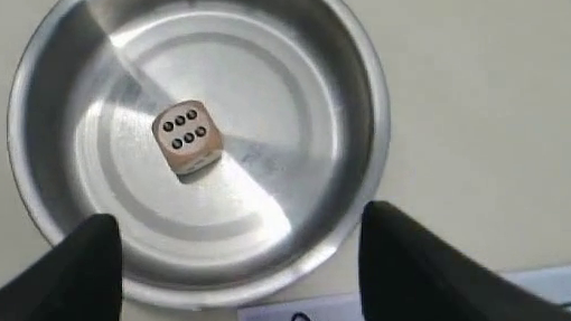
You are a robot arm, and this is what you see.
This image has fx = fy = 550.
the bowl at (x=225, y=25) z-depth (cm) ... 31.5
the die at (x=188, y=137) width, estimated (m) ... 0.028
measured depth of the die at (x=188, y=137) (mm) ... 262
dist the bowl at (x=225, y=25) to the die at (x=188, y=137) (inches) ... 3.3
